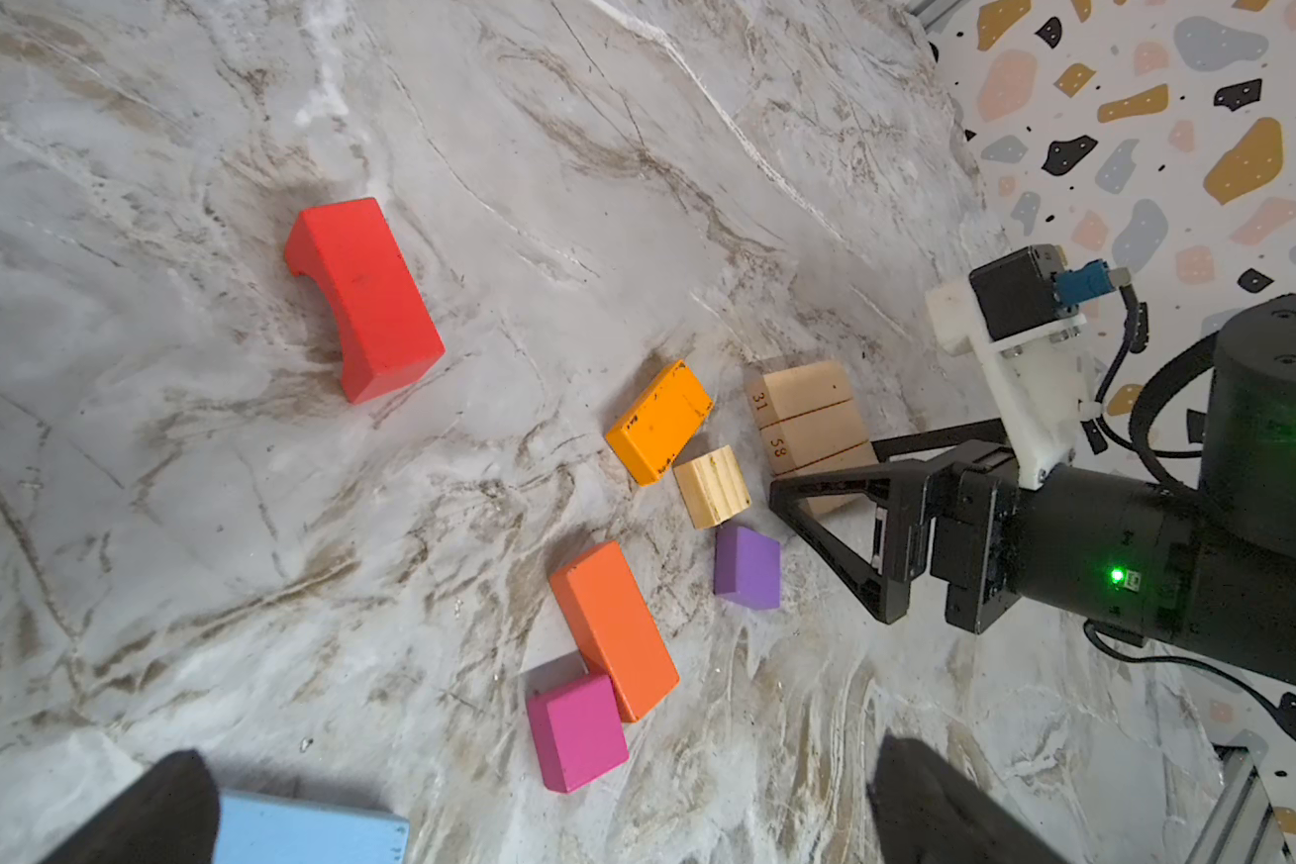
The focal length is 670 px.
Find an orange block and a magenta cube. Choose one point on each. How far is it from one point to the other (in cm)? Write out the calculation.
Orange block: pixel (596, 590), depth ~ 26.7 cm
Magenta cube: pixel (570, 714), depth ~ 24.6 cm
Offset across the image ~ 3.8 cm
Depth offset = 26.7 - 24.6 = 2.1 cm
Straight-line distance = sqrt(offset across the image**2 + depth offset**2) = sqrt(3.8**2 + 2.1**2) = 4.3 cm
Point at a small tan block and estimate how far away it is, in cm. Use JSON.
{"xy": [709, 479], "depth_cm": 31.8}
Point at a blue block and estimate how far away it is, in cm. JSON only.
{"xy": [306, 862], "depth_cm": 19.0}
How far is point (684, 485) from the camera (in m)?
0.323
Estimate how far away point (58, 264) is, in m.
0.213
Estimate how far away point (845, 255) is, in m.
0.473
